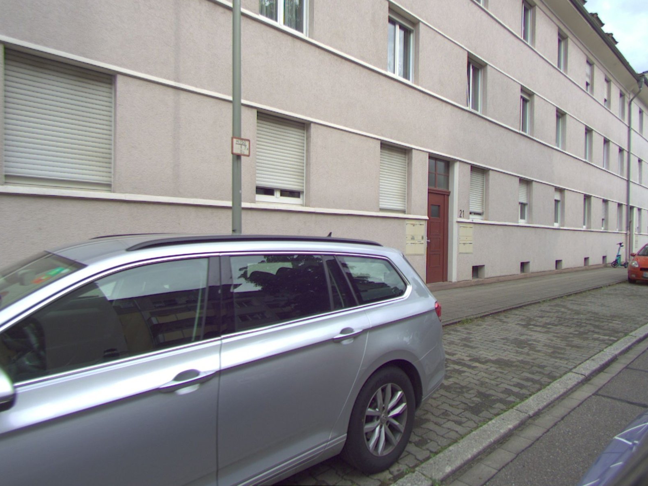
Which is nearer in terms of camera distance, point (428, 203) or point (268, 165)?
point (268, 165)

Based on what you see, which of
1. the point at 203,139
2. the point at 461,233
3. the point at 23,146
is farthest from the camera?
the point at 461,233

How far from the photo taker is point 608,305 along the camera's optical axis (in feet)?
30.7

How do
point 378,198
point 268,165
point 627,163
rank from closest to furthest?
point 268,165 → point 378,198 → point 627,163

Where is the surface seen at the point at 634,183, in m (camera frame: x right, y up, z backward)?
(18.32, 3.40, -24.71)

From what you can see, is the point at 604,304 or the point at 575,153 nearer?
the point at 604,304

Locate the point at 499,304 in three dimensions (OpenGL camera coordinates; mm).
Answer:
(3678, -1237, -8635)

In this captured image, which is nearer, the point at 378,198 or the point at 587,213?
the point at 378,198

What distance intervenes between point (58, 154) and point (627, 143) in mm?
28111

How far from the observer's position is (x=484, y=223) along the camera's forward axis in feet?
39.7

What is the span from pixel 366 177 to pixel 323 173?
118 centimetres

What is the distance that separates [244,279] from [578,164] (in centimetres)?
1880

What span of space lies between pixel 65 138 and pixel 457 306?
7249 mm

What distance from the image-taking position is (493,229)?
1253 cm

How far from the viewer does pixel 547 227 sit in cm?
1548

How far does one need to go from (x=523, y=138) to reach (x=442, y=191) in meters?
5.07

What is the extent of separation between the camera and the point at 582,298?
10.4 metres

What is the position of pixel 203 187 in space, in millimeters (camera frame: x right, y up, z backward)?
(-1825, 803, -5977)

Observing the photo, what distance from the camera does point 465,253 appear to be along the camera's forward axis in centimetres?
1144

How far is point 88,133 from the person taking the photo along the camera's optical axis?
502 cm

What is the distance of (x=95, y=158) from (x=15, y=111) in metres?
0.96

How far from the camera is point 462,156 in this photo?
36.5 ft

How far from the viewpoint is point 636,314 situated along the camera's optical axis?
8432mm
